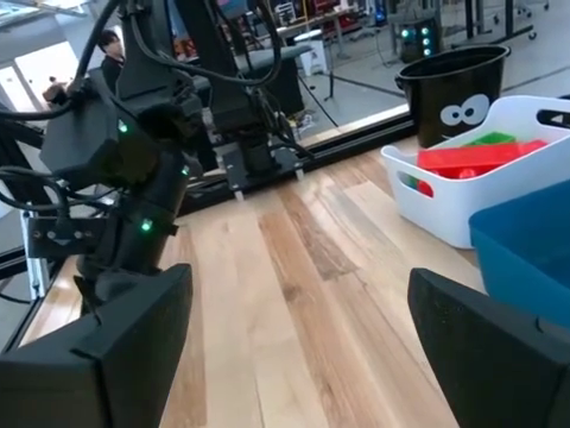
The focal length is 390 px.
Measured from the camera, the surface at (86,188) is 11.4in away.
Measured from the camera, the surface at (105,332) is 2.6in away.
Measured from the camera, the surface at (146,201) is 12.8in away.
Measured from the camera, the surface at (272,222) is 21.4in away.
Measured from the camera, the surface at (203,312) is 16.1in away.
Measured from the camera, the surface at (6,163) is 21.7in away.
Relative to the camera, the surface at (425,27) sits at a depth of 183.8in.
